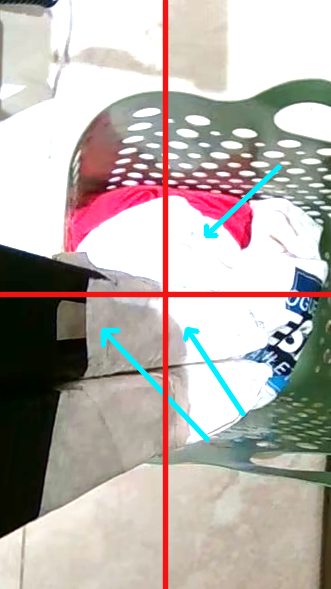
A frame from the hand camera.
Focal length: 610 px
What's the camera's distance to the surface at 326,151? Approximately 529 mm.
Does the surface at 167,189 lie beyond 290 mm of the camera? yes
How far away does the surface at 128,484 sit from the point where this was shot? Estimated at 760 mm.
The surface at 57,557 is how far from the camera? It's roughly 734 mm from the lens.
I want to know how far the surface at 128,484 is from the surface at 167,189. I'd say 366 mm.
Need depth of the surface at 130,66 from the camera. It's about 755 mm away.
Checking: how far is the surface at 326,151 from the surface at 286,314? They're about 185 mm apart.
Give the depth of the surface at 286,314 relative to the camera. 642 mm, roughly.
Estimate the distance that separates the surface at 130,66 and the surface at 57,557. 597 mm or so.
